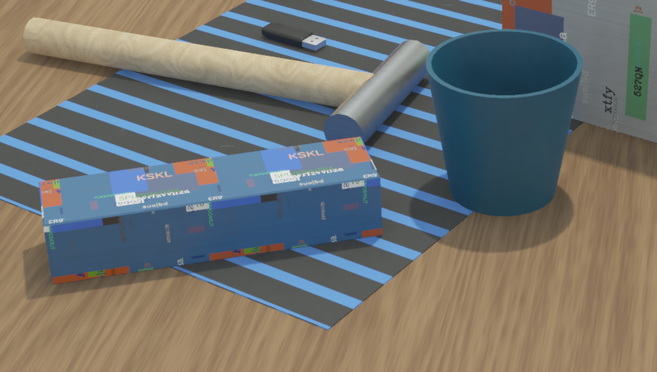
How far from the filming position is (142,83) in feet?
3.521

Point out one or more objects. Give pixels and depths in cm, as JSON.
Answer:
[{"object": "USB stick", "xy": [293, 36], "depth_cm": 110.7}, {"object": "box", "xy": [210, 209], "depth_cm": 86.4}]

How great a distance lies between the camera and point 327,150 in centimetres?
90.3

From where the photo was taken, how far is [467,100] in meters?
0.863

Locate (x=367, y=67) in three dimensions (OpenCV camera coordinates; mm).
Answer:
(26, -80, 1078)

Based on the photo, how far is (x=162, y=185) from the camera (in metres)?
0.878

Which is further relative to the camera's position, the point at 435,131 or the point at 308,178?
the point at 435,131

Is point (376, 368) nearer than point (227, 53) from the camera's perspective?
Yes

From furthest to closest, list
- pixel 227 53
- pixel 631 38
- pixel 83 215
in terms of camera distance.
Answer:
pixel 227 53, pixel 631 38, pixel 83 215

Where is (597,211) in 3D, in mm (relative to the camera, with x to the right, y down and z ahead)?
(152, 14, 907)

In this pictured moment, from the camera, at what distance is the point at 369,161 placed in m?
0.890

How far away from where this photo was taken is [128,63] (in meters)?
1.075

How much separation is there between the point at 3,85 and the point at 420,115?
285 mm

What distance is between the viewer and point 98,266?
2.844ft

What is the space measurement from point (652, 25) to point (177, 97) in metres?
0.312

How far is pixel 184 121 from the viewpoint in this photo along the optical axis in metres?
1.023

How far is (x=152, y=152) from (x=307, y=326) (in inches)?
8.41

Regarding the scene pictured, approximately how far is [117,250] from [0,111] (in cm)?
22.7
